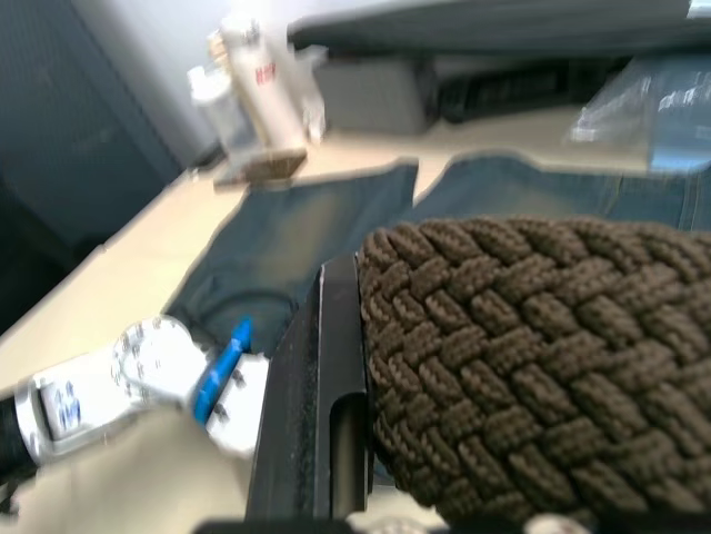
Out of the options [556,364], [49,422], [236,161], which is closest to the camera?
[556,364]

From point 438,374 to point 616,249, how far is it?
0.030 metres

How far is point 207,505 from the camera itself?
348 millimetres

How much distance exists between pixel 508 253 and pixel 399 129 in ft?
2.166

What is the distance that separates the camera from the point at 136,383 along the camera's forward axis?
29.3 cm

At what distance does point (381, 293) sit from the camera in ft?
0.226

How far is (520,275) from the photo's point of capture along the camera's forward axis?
0.201 feet

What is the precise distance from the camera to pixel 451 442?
0.062m

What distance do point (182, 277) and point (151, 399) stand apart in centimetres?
32.0

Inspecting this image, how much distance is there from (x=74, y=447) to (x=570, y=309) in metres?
0.334

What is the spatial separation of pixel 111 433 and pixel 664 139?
57.7 cm

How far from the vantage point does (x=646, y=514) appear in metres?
0.052

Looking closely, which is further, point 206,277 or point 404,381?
point 206,277

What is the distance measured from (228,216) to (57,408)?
0.450m

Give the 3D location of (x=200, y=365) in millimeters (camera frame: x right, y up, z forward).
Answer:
(-104, -69, 293)

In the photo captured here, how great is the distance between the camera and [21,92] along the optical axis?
2.921 ft

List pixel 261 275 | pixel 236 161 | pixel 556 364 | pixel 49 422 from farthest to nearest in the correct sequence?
pixel 236 161
pixel 261 275
pixel 49 422
pixel 556 364

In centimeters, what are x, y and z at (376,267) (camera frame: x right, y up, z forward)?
(0.3, -0.1, 7.3)

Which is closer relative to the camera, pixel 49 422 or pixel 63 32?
pixel 49 422

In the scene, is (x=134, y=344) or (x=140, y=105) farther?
(x=140, y=105)

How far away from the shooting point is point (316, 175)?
2.283ft

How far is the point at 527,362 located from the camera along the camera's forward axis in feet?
0.201

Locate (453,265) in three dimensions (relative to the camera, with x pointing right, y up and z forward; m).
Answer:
(0.014, 0.000, 0.064)
